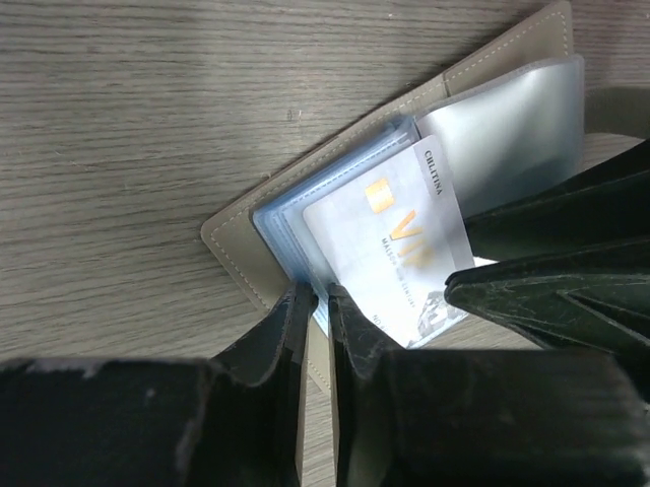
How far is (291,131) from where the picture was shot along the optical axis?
132 millimetres

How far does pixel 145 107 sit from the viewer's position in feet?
0.368

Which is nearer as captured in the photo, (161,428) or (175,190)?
(161,428)

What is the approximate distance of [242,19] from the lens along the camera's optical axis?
0.114m

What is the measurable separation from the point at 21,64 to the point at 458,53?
13.7 cm

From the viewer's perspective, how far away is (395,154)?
0.452 ft

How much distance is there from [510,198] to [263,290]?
4.22 inches

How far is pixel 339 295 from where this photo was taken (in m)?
0.128

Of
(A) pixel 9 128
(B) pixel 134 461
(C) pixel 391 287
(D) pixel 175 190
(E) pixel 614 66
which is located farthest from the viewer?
(E) pixel 614 66

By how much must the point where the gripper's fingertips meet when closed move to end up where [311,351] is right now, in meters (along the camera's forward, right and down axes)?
(0.021, -0.003, 0.027)

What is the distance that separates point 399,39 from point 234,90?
0.060 m

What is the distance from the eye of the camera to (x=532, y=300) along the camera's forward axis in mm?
132

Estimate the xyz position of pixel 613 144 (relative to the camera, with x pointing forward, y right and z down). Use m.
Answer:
(0.205, 0.150, -0.053)

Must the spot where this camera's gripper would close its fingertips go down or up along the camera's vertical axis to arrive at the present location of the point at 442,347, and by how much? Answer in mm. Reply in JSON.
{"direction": "down", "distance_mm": 36}

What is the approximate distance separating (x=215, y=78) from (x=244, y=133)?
1.8 cm

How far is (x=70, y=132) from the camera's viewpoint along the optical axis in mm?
107

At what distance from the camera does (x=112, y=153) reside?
11.3 centimetres

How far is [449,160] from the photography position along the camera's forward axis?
0.488ft

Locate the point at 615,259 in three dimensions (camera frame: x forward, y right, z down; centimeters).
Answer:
(11.3, 8.3, 0.4)

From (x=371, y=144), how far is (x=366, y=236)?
0.033m

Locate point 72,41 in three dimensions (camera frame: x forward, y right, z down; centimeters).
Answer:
(10.0, -6.5, -5.2)

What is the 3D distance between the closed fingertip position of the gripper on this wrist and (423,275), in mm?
44

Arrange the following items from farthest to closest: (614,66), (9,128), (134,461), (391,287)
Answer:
(614,66)
(391,287)
(9,128)
(134,461)

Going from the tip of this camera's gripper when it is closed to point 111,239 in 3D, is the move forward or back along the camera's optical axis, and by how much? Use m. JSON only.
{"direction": "back", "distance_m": 0.028}

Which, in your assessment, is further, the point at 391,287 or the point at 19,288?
the point at 391,287
